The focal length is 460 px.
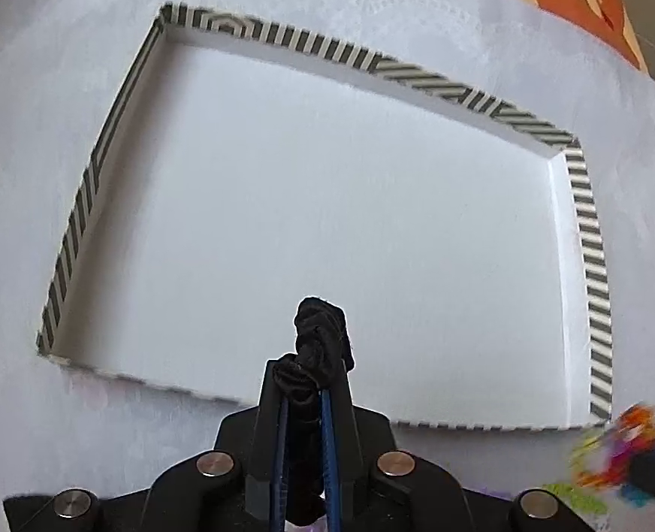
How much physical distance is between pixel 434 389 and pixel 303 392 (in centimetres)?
17.2

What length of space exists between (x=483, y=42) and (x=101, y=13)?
1.019ft

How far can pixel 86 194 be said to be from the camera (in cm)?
20.7

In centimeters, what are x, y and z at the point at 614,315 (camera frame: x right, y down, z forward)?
(24.5, 4.3, 33.9)

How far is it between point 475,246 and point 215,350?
0.607ft

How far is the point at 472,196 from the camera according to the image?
1.053 feet

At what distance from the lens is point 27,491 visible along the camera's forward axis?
0.553ft

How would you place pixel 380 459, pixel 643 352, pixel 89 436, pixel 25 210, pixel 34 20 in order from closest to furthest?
pixel 380 459 → pixel 89 436 → pixel 25 210 → pixel 34 20 → pixel 643 352

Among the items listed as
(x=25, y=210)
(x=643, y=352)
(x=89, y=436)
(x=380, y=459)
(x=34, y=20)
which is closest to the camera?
(x=380, y=459)

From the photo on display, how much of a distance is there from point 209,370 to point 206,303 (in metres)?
0.035

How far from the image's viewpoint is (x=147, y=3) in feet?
0.898

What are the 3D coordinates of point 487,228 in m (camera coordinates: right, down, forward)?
(0.114, -0.026, 0.314)

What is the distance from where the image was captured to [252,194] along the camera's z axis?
0.265 m

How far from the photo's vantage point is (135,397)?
0.677 ft

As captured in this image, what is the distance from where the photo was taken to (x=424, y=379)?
0.259 m

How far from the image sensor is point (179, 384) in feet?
0.705

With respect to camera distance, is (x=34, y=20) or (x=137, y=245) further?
(x=34, y=20)

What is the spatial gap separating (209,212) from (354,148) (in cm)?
10.9

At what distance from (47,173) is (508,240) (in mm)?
310

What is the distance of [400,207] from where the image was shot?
296 millimetres

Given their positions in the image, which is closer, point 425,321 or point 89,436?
point 89,436

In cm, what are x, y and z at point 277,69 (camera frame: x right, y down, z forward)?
(-3.3, -13.4, 29.5)

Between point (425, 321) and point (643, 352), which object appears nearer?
point (425, 321)
